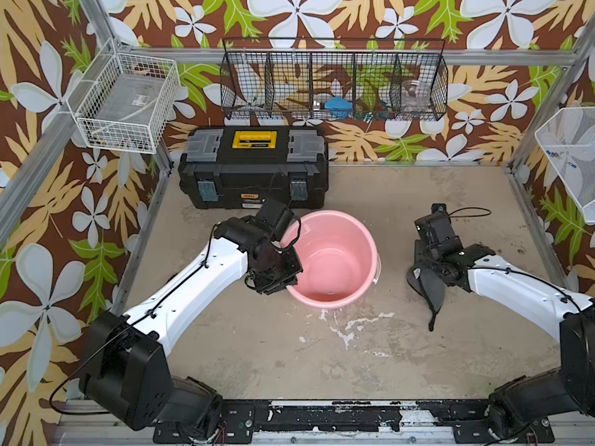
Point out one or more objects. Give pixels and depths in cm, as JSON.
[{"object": "blue item in basket", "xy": [339, 107], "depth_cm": 96.2}, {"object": "black wire basket", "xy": [311, 77], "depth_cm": 98.8}, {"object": "black base rail", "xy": [236, 422], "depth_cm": 75.4}, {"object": "black yellow toolbox", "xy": [224, 167], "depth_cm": 98.3}]
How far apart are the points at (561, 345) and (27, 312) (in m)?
0.870
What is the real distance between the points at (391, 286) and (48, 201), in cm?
79.2
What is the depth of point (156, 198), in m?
1.203
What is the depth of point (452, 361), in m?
0.837
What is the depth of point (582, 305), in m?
0.479
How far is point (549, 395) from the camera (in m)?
0.548
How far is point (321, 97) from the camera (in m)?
1.020
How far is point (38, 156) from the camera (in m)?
0.672
